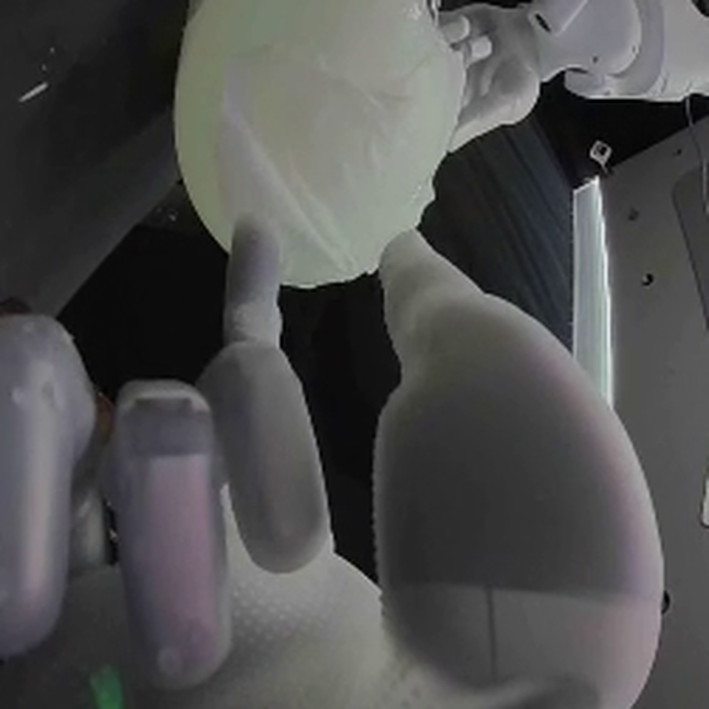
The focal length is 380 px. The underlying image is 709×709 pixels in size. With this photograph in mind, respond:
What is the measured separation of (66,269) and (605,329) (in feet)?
6.932

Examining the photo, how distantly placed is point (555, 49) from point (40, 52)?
15.17 inches

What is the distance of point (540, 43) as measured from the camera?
0.291 m

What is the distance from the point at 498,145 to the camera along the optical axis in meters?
1.749

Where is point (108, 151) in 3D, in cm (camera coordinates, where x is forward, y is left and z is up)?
(20.0, 15.8, 10.7)

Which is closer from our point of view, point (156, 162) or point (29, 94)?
point (29, 94)

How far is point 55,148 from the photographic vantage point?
0.143m

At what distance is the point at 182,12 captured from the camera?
16.3 centimetres

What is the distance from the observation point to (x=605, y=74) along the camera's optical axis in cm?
29.0

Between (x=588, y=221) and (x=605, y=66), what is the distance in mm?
2257

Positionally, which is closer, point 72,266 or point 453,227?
point 72,266

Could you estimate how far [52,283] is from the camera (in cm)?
24.2

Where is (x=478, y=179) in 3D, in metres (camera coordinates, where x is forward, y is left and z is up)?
(1.516, -0.537, 0.591)

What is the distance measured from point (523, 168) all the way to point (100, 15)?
2.182m

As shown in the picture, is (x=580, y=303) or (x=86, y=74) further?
(x=580, y=303)

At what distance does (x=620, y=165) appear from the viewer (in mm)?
2067

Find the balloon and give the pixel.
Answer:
[314, 94]

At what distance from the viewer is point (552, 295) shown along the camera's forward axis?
5.719ft
